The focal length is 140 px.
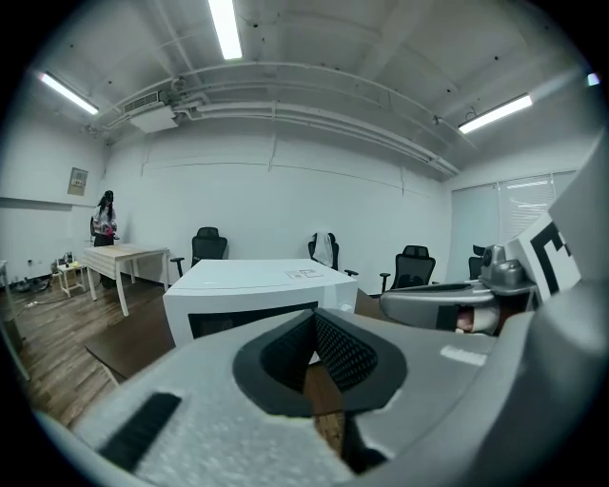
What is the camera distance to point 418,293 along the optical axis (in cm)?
10.3

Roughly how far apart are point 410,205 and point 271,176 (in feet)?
8.672

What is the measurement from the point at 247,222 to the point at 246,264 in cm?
176.6

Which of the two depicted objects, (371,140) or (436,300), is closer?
(436,300)

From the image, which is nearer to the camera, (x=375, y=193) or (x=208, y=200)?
(x=208, y=200)

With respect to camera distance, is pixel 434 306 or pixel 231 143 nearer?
pixel 434 306

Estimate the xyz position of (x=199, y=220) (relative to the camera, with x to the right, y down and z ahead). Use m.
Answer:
(-1.687, -0.330, 1.897)

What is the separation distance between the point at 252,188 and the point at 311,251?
4.231ft

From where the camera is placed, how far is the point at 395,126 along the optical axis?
2.023 m

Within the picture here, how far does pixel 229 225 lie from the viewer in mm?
1987

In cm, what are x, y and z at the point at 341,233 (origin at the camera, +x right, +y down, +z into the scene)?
(52.1, -12.8, 226.2)

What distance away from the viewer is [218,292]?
9.40 inches

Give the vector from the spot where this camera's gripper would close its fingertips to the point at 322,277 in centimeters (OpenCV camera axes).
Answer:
(2.9, 4.5, 27.5)

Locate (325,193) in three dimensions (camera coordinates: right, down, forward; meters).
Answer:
(0.273, -0.758, 2.192)

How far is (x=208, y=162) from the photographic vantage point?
186.1cm

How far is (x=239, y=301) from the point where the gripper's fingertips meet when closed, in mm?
202

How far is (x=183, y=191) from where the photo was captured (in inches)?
71.45

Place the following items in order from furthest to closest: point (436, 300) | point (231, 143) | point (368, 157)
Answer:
point (368, 157)
point (231, 143)
point (436, 300)

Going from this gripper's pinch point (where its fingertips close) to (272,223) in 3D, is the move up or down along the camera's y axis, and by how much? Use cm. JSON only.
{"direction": "up", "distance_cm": 32.9}

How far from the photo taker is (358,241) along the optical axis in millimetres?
2315

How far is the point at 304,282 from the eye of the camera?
33.3 centimetres

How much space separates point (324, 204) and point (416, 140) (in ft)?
8.160

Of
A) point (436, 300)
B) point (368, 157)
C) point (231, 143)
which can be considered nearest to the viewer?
point (436, 300)

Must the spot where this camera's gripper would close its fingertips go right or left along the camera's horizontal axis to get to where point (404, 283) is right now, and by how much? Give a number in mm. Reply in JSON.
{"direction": "right", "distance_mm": 1221}

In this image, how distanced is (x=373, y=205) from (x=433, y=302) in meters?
2.562

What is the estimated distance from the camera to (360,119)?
2043 millimetres

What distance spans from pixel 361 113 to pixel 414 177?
168.3 centimetres
